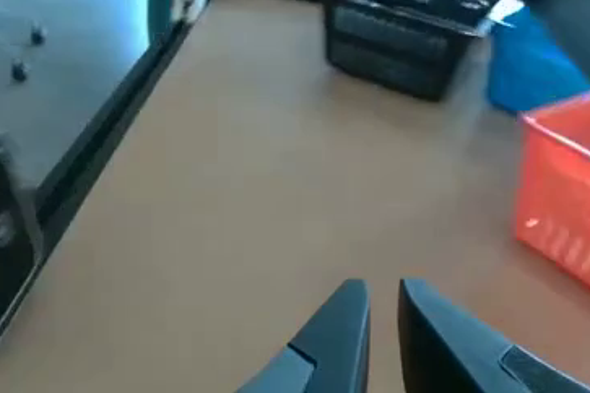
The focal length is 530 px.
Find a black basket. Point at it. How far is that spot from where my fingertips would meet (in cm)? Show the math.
Where the fingertips would meet: pixel (397, 315), depth ≈ 10.9 cm
Black basket: pixel (403, 17), depth ≈ 32.5 cm
Forward = object depth - fingertip depth = 32.5 - 10.9 = 21.6 cm
Right of the fingertips ≈ 2.5 cm
Down from the fingertips ≈ -14.6 cm
Distance = √(forward² + right² + down²) = √(21.6² + 2.5² + (-14.6)²) = 26.2 cm
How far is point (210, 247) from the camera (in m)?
0.20
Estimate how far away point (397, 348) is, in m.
0.18
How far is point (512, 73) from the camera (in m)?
0.35
